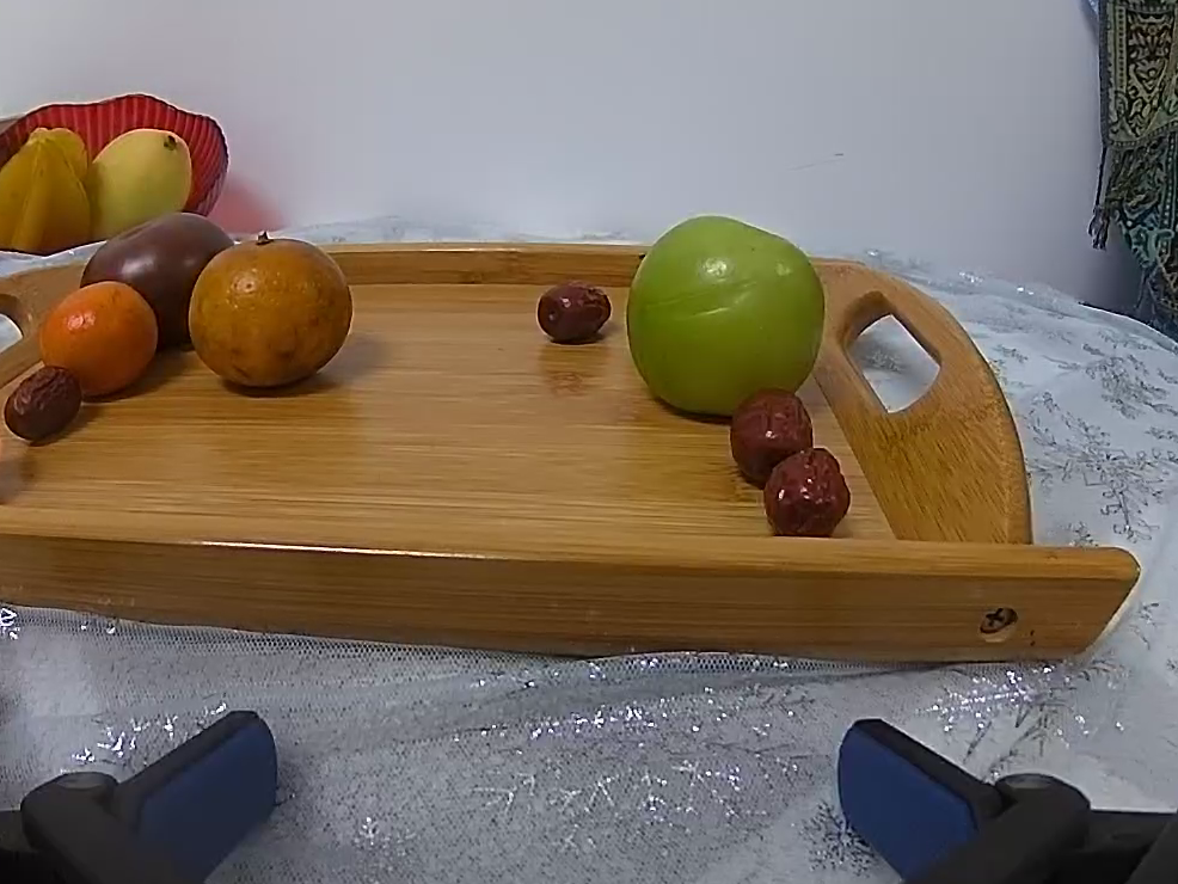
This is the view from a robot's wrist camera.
The wooden tray has a depth from the camera of 9 inches.
The real width of the green apple is roughly 2 inches.
The wooden tray at (468,482) lies at a distance from the dark purple fruit at (774,422) of about 3 inches.
From the viewpoint of this photo, the green apple is 9 inches away.
